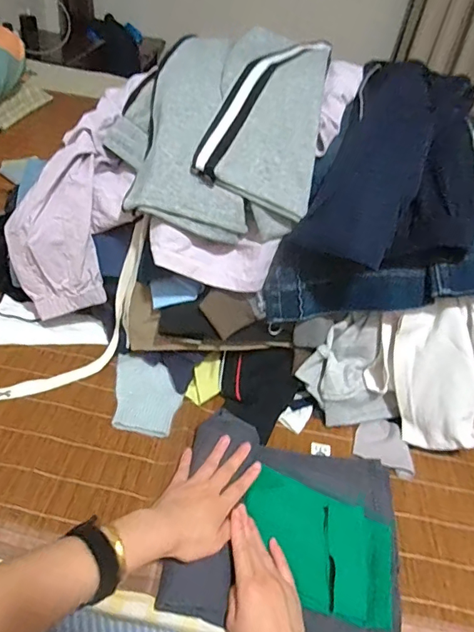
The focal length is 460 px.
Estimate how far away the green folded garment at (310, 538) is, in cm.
53.6
